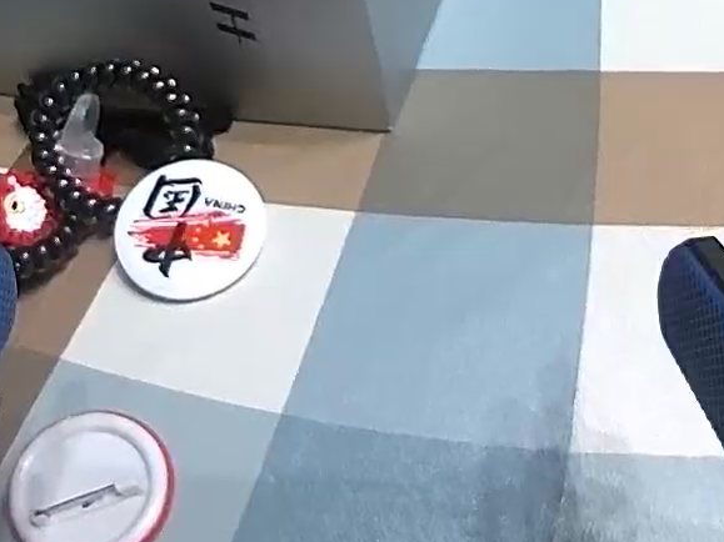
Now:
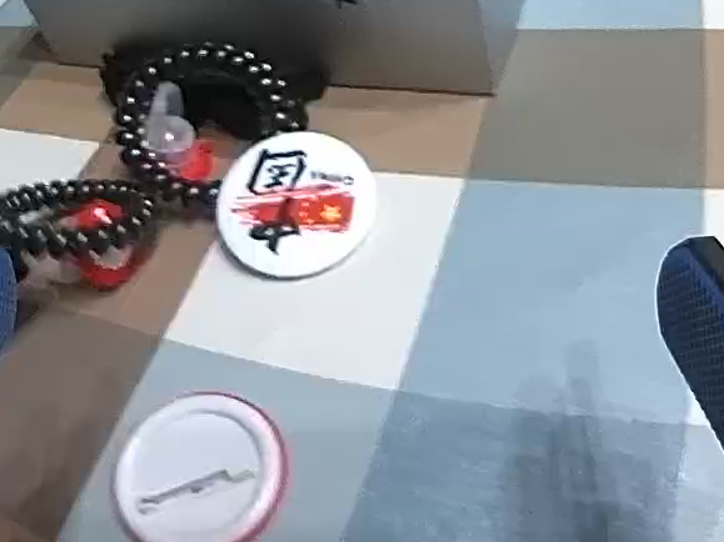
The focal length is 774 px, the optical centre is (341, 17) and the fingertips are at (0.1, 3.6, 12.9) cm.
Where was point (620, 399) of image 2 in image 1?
[507, 429]
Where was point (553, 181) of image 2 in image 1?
[446, 216]
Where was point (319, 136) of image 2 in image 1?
[216, 165]
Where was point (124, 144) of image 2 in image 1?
[39, 162]
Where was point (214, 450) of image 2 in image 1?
[104, 467]
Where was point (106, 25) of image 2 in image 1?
[19, 55]
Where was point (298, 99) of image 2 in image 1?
[207, 132]
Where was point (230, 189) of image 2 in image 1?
[128, 212]
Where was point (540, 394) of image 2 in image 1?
[429, 422]
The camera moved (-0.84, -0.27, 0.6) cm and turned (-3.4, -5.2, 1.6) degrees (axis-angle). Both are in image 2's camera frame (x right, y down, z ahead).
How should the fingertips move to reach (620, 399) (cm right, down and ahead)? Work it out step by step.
In image 1: (507, 429)
Lens distortion: too large to triangulate
Depth ~ 13.9 cm
Right of the camera ~ 5.8 cm
Down from the camera ~ 7.9 cm
Offset = (right, down, depth) - fingertips = (5.8, 7.9, 13.9) - (0.1, 3.6, 12.9) = (5.7, 4.3, 1.0) cm
Between the fingers? no
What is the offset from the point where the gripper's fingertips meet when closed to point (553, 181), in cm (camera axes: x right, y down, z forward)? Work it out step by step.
In image 1: (446, 216)
Lens distortion: too large to triangulate
Depth ~ 19.1 cm
Right of the camera ~ 5.5 cm
Down from the camera ~ 4.2 cm
Offset = (right, down, depth) - fingertips = (5.5, 4.2, 19.1) - (0.1, 3.6, 12.9) = (5.4, 0.6, 6.2) cm
Between the fingers? no
